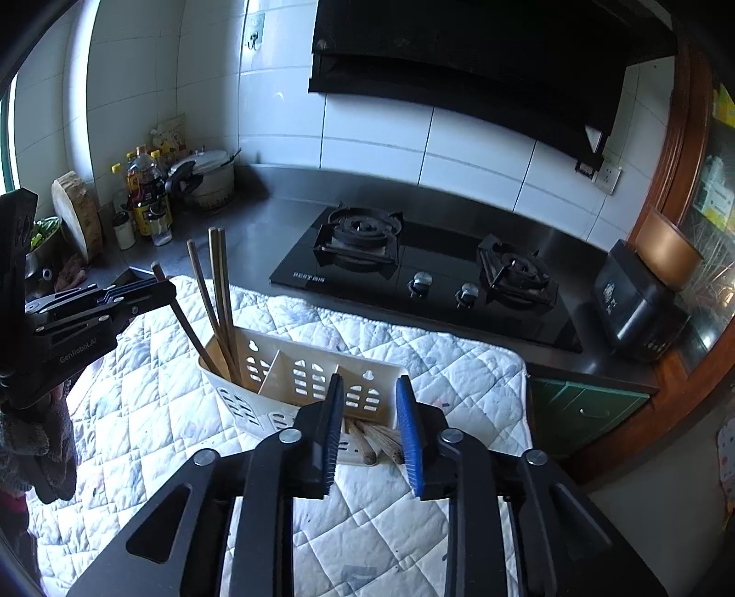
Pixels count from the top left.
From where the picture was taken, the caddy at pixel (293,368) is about 29.0 centimeters away.
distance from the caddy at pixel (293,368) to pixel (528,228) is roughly 87.8 centimeters
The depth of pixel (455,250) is 77.7 centimeters.
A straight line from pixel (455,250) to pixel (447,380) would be 47.2 centimeters long.
